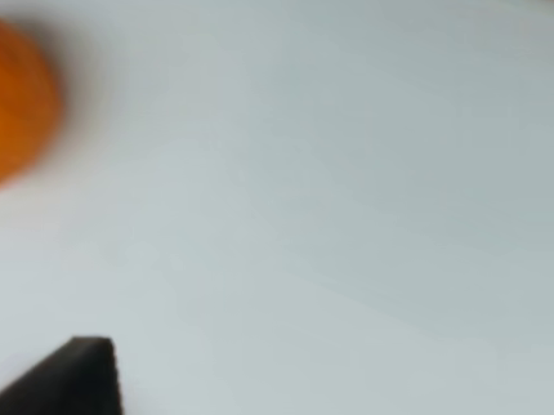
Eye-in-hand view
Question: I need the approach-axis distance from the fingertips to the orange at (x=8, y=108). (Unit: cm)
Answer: 17.2 centimeters

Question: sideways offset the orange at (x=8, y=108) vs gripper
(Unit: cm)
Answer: left 12.5 centimeters

